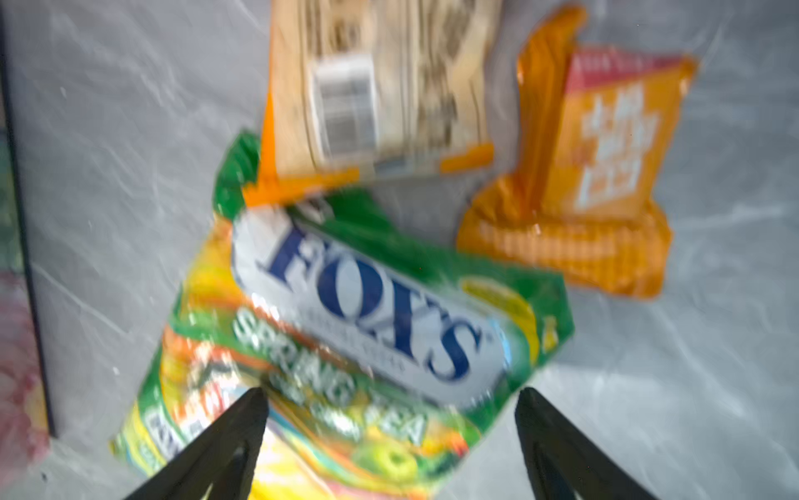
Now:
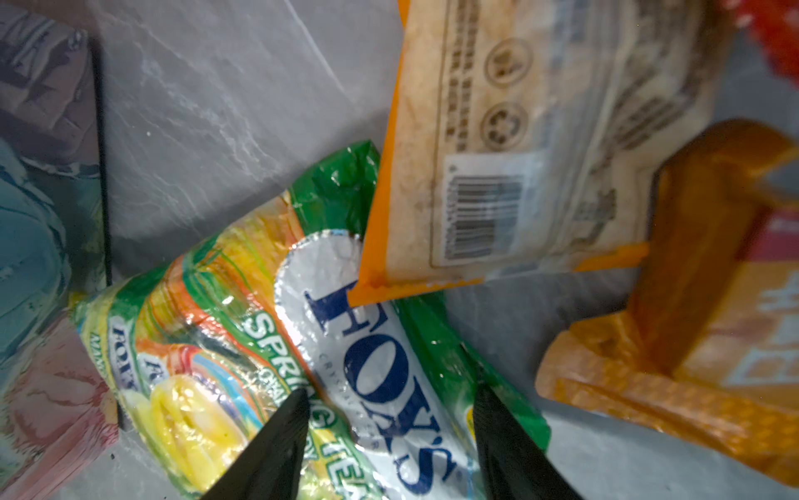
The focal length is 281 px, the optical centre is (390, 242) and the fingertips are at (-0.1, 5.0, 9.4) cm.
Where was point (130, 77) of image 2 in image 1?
[38, 34]
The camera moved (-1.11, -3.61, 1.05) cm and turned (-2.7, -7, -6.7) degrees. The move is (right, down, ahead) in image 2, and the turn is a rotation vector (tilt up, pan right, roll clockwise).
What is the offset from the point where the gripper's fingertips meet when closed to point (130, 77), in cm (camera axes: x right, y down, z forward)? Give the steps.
Same point in image 1: (38, 34)
Lens distortion: small
Without the rotation = (38, 34) rotated by (2.7, 7, 6.7) degrees = (128, 6)
Parallax in y = 6 − 77 = -71 px
Pixels from centre = 6 − 242 = -236 px
Depth = (focal length × move down − pixels from centre × move ahead) / parallax = (281 × (-3.61) − (-236) × 1.05) / (-71) = (-1014.41 − (-247.8)) / (-71) = -766.61 / (-71) = 10.8 cm
Right of the camera ≈ -10.0 cm
Down from the camera ≈ -6.0 cm
Offset = (right, down, depth) − fingertips = (-10.0, -6.0, 10.8) − (-0.1, 5.0, 9.4) = (-9.9, -11.0, 1.4) cm
Would the fingertips close on that exact spot? no
